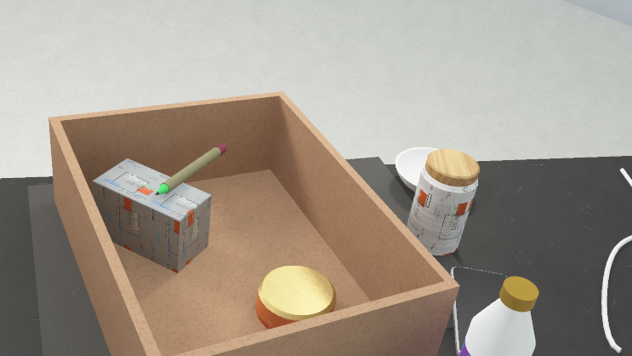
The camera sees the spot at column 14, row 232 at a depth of 33.7 inches.
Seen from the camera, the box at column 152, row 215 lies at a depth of 31.7 inches.
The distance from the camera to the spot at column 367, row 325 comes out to 26.2 inches.
